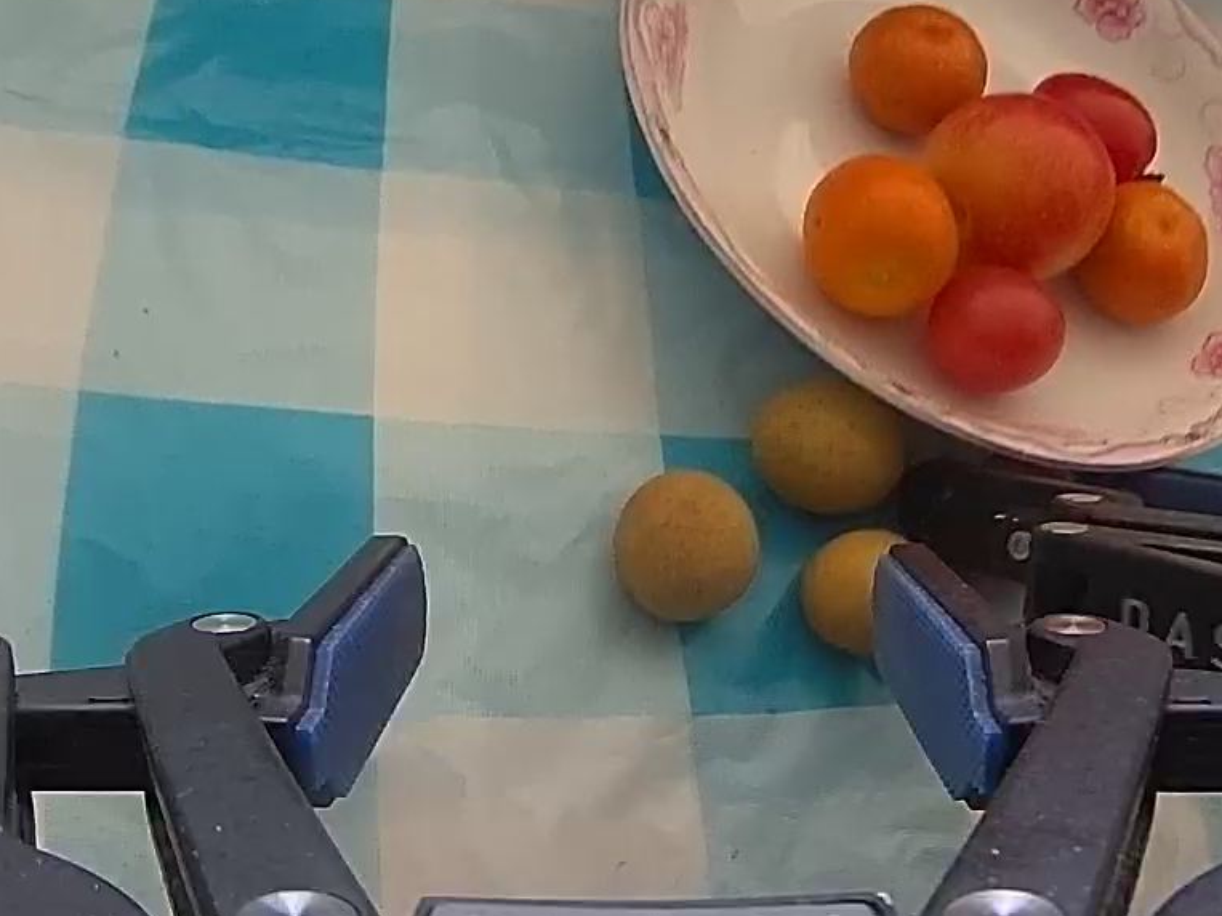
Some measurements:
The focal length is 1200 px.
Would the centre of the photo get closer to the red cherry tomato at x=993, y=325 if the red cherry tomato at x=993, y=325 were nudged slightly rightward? No
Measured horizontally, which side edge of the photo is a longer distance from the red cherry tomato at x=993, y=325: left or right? Left
